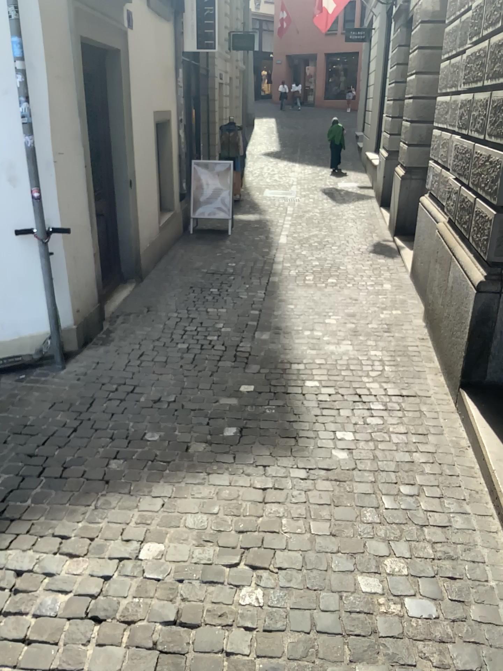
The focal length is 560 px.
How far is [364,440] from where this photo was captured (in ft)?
10.3

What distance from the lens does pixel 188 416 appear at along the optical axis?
337cm

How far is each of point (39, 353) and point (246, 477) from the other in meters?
1.98

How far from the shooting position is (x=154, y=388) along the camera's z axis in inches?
147

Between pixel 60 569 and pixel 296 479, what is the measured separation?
1141 millimetres

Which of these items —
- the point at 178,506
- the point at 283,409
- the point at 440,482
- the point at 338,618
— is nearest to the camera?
the point at 338,618

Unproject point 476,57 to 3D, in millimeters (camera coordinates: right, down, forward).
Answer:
(1502, -1794, 3725)

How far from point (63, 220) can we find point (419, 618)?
316 cm

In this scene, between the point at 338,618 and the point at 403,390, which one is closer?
the point at 338,618

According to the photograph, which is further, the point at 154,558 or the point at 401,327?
the point at 401,327

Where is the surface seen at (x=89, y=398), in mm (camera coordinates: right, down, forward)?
(-1017, 443, 3539)

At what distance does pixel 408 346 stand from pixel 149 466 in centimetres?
256

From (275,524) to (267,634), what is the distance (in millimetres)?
576

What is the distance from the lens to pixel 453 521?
8.07 feet

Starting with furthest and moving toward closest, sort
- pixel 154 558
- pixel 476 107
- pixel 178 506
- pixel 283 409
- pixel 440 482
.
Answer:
pixel 476 107 > pixel 283 409 > pixel 440 482 > pixel 178 506 > pixel 154 558

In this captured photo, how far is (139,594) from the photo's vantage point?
201cm

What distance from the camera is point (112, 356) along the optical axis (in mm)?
4195

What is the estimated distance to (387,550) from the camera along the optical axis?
227cm

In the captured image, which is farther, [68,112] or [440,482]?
[68,112]

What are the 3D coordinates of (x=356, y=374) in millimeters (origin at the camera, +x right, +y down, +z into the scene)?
(752, 332, 3990)

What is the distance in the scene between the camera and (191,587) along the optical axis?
205 centimetres

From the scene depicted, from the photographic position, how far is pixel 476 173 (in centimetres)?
373

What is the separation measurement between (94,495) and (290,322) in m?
2.77
